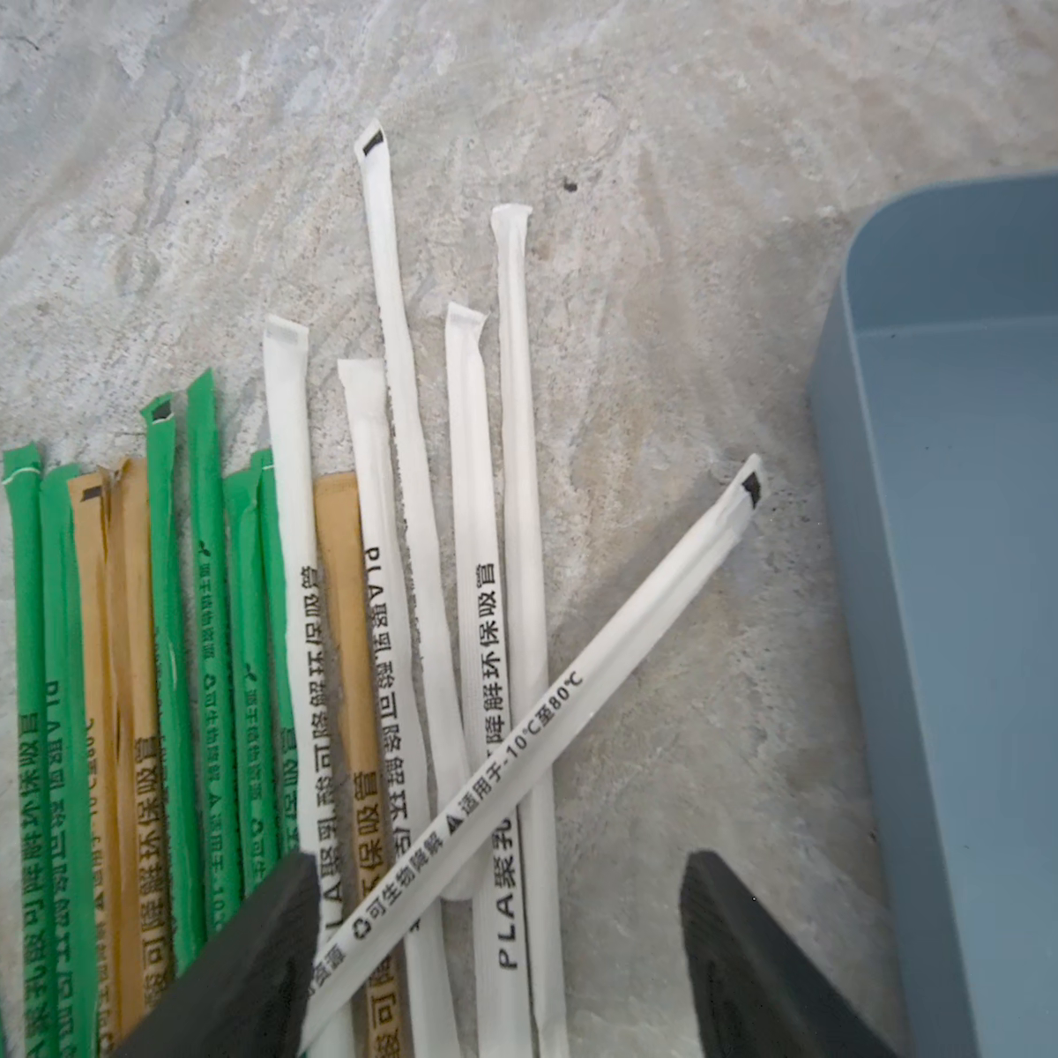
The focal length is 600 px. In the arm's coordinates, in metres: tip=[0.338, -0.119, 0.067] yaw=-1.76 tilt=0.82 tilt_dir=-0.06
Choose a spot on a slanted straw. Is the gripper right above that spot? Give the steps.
Slanted straw: at (584, 686)
Going straight down, the gripper lands at: (536, 836)
Offset right in the image ≈ 0.013 m
Offset up in the image ≈ 0.032 m
Image right, in the arm's axes = (cos(yaw), sin(yaw)) = (cos(-1.76), sin(-1.76)) = (-0.188, -0.982)
Image up, in the arm's axes = (-sin(yaw), cos(yaw)) = (0.982, -0.188)
Move = offset right × image right + offset up × image up = 0.013 × (-0.188, -0.982) + 0.032 × (0.982, -0.188) = (0.029, -0.019) m
Goal = tip + move = (0.338, -0.119) + (0.029, -0.019) = (0.367, -0.138) m
Length of the move = √(0.029² + (-0.019)²) = 0.035 m
Lined up (within 0.02 m)? 0.035 ≥ 0.02, so no
